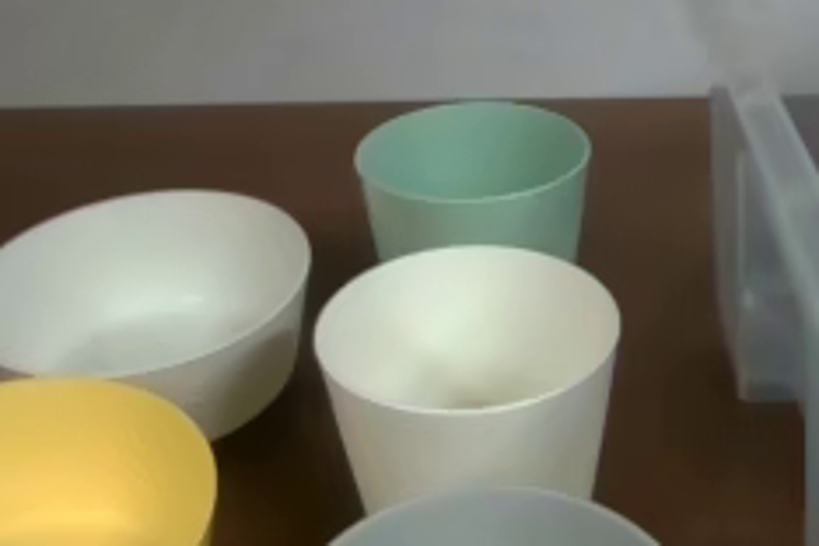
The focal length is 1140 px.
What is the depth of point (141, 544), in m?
0.334
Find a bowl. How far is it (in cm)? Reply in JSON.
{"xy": [12, 505], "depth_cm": 34.2}
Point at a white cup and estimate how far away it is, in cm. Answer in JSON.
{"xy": [463, 337], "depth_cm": 33.1}
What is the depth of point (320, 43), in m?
0.628
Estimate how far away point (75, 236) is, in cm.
43.1
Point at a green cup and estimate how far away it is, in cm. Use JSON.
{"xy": [470, 169], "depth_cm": 41.0}
